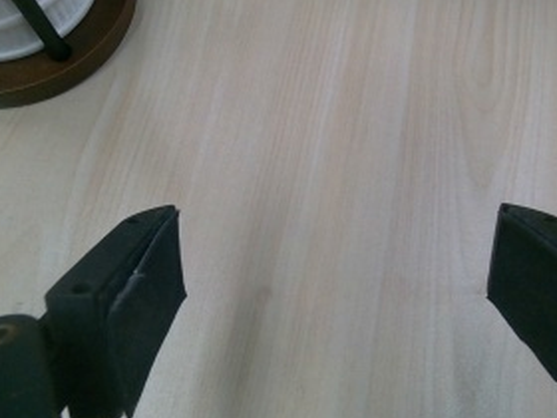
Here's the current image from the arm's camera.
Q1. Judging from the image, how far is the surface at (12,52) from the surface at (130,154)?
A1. 56 millimeters

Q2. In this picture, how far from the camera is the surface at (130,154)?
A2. 169 millimeters

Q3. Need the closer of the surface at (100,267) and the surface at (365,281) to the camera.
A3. the surface at (100,267)

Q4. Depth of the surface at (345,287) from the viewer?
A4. 159 millimeters

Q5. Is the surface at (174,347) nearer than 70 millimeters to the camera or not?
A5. no

